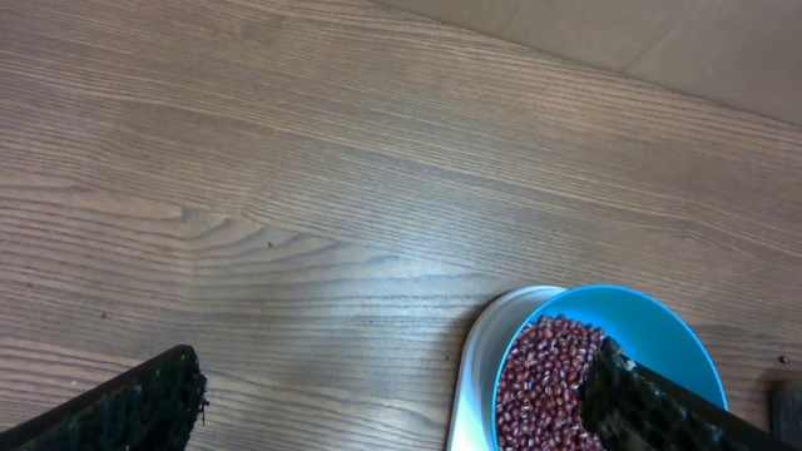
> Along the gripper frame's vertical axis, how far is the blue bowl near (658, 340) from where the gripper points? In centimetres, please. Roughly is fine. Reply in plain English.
Move 14 cm down.
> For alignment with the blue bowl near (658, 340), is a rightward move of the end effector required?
Yes
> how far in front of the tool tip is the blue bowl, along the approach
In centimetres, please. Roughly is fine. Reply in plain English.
16 cm forward.
